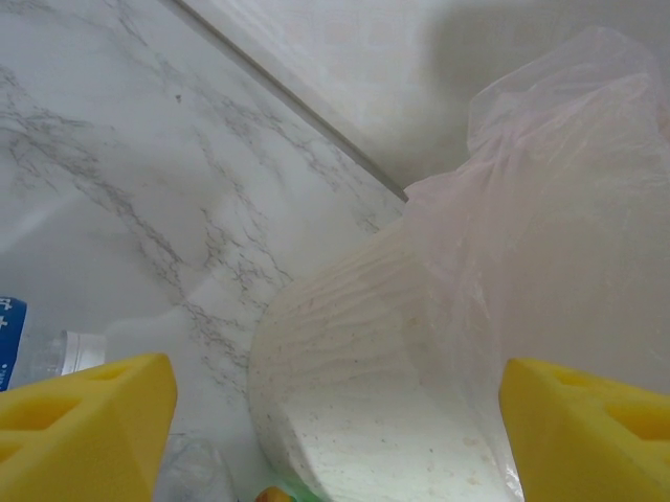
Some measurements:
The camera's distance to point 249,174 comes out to 40.7cm.
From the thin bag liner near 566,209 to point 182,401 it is 27.5cm.
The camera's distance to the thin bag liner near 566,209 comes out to 15.2cm.
